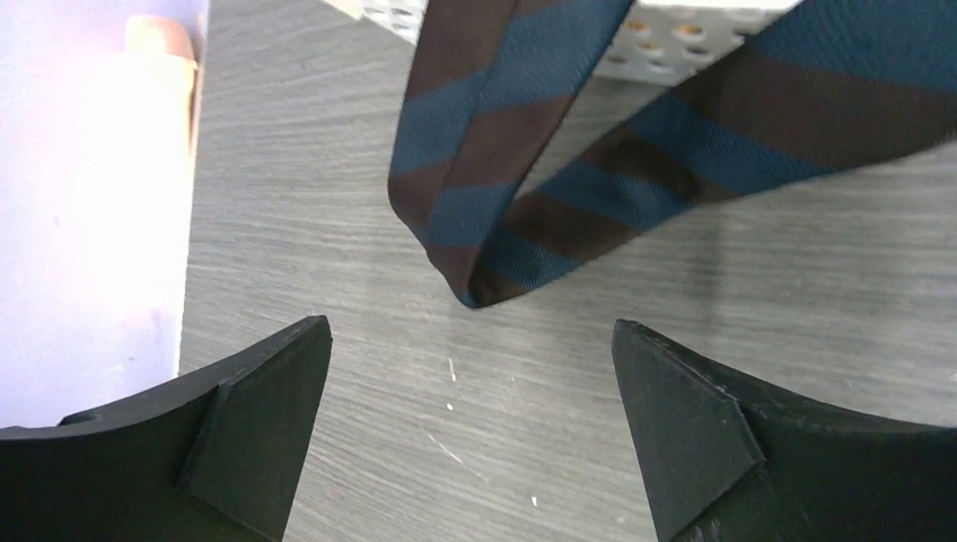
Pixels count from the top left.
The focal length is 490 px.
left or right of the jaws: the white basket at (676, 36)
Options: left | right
right
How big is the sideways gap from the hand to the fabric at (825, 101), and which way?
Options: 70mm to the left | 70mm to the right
70mm to the right
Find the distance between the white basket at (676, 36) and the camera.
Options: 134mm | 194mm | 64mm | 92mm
134mm
